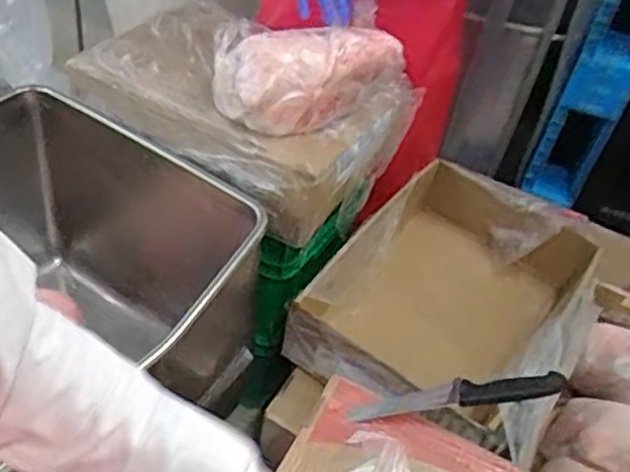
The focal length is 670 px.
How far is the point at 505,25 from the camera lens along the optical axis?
6.277 feet

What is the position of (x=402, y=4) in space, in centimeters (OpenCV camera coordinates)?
(15.1, -41.9, 123.9)

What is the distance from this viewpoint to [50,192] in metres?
1.50

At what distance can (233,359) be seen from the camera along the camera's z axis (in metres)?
1.27

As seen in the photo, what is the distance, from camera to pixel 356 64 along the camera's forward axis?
117.9 centimetres

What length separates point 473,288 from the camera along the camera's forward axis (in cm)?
167.3

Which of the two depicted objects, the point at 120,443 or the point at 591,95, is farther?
the point at 591,95

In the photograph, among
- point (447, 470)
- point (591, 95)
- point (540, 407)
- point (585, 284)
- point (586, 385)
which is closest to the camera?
point (447, 470)

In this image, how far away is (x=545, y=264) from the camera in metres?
1.63

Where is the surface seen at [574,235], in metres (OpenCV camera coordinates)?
(0.557, -0.002, 1.580)

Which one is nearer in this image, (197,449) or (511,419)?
(197,449)

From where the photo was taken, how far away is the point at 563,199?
2205mm

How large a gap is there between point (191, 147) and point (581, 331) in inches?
32.92

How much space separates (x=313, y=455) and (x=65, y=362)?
54.5 cm

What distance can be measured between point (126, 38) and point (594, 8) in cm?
121.5

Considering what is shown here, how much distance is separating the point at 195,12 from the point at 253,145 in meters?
0.55

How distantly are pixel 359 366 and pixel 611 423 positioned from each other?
422 mm

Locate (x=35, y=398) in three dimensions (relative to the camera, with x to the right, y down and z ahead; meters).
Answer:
(-0.185, 0.108, 0.420)

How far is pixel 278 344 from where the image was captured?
1394mm

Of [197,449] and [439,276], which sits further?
[439,276]

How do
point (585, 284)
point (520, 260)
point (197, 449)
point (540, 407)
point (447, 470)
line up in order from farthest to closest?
1. point (520, 260)
2. point (585, 284)
3. point (540, 407)
4. point (447, 470)
5. point (197, 449)

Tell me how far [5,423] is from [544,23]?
72.06 inches

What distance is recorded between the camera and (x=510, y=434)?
3.763 ft
